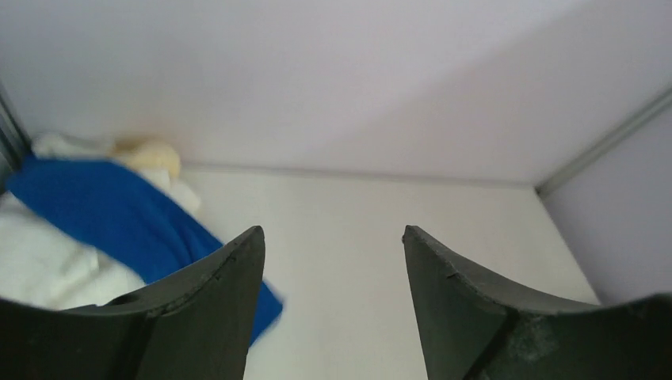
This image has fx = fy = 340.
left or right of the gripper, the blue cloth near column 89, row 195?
left
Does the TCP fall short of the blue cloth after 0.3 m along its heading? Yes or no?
no
